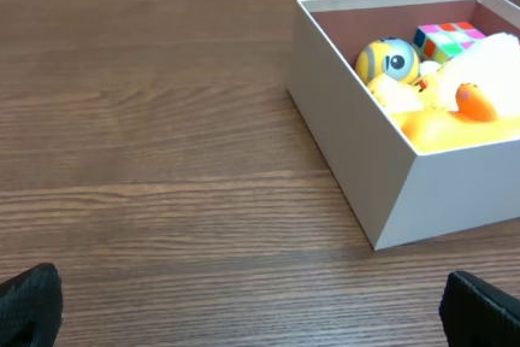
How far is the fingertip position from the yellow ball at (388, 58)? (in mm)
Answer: 297 millimeters
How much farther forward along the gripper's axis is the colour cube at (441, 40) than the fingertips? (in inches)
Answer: 11.6 inches
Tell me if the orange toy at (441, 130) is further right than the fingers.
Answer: yes
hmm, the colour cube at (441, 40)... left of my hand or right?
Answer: right
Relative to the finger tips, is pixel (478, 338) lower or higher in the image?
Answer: lower
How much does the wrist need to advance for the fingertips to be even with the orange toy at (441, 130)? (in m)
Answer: 0.167 meters
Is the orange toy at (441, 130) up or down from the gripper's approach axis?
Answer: down
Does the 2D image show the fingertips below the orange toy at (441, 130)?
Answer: yes
